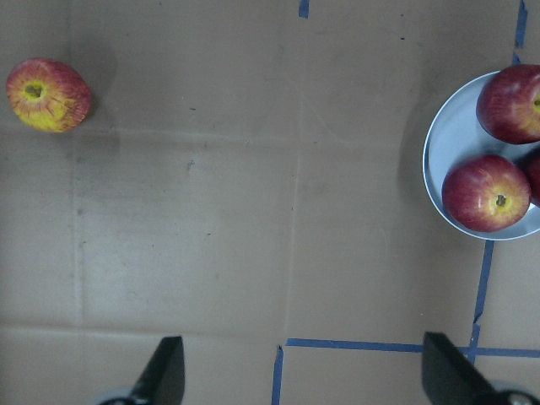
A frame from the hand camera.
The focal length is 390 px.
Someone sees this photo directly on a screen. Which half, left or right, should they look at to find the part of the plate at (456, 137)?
right
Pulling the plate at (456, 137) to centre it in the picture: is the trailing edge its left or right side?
right
